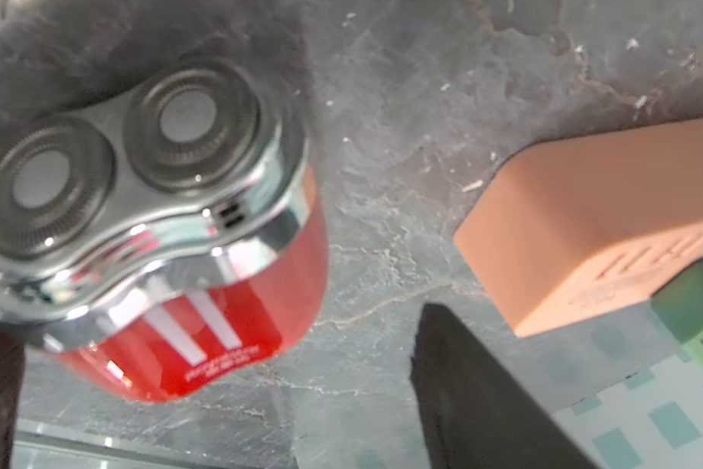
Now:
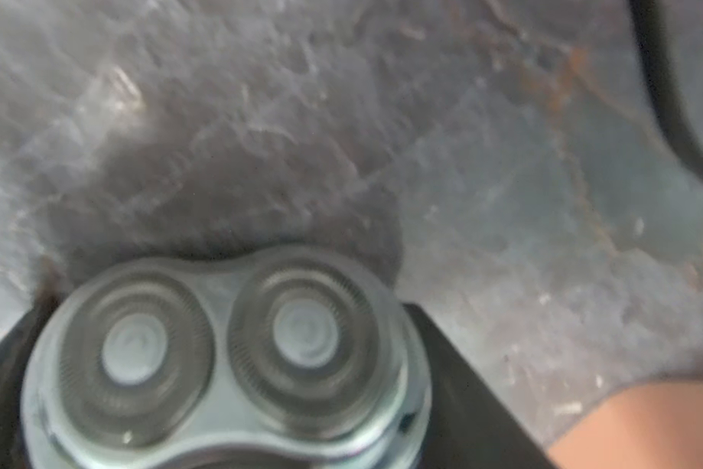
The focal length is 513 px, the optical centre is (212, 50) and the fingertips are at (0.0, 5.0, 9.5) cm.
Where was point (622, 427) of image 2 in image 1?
[512, 186]
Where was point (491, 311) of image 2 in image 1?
[406, 107]
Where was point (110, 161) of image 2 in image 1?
[61, 11]
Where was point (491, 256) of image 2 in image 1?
[401, 53]
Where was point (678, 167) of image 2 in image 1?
out of view
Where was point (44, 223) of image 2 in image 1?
[5, 88]
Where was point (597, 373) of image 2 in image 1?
[490, 148]
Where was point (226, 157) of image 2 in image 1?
out of view
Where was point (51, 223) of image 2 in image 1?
[12, 87]
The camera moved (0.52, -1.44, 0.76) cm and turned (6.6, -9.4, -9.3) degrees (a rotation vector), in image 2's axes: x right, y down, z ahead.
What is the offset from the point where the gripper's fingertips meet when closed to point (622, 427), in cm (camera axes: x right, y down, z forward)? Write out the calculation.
Match in image 1: (512, 186)
Lens distortion: small, but non-square pixels can throw off triangulation
Depth ≈ 11.9 cm
Right of the camera ≈ 9.5 cm
Down from the camera ≈ 8.2 cm
From the fingertips = (right, down, depth) − fingertips = (9.5, 8.2, 11.9) − (0.0, 5.0, 9.5) = (9.5, 3.2, 2.4) cm
Between the fingers? no
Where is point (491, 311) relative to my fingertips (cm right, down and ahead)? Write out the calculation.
Match in image 1: (406, 107)
Lens distortion: small, but non-square pixels can throw off triangulation
Depth ≈ 10.3 cm
Right of the camera ≈ 5.6 cm
Down from the camera ≈ 4.9 cm
From the fingertips = (right, down, depth) − fingertips = (5.6, 4.9, 10.3) − (0.0, 5.0, 9.5) = (5.6, -0.1, 0.8) cm
Between the fingers? no
